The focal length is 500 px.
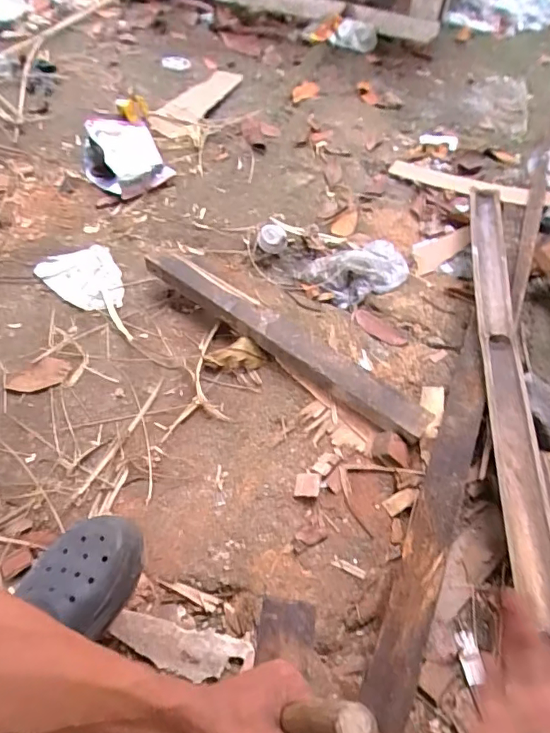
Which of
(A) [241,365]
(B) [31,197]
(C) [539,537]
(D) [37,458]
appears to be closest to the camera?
(C) [539,537]

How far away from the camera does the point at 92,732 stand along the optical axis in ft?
1.108

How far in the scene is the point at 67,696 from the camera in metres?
0.320

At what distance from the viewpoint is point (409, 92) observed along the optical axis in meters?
1.869

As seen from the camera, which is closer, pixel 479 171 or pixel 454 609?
pixel 454 609

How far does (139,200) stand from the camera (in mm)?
1284

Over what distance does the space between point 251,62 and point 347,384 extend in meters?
1.699

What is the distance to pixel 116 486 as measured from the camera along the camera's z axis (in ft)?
2.589

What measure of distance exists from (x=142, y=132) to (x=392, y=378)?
0.949 meters

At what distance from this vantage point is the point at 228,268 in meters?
1.132

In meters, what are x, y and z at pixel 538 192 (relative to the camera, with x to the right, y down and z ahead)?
(0.663, -0.438, 1.251)

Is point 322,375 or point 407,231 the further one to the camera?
point 407,231

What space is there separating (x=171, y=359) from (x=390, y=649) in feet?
1.964

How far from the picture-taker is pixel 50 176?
1315mm

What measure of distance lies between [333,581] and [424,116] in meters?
1.572

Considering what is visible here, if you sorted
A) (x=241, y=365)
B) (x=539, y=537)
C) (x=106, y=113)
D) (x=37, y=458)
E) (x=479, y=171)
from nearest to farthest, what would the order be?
(x=539, y=537) < (x=37, y=458) < (x=241, y=365) < (x=479, y=171) < (x=106, y=113)

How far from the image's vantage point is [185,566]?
0.725 m

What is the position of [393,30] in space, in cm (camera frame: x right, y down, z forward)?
(49.8, -140.7, 208.6)

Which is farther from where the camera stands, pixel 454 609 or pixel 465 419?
pixel 465 419

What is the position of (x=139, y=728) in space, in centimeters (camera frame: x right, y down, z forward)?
(-9.7, 26.0, 35.7)

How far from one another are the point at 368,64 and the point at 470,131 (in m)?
0.614

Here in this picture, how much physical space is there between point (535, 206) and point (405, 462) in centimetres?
79.2

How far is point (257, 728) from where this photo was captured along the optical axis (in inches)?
15.01
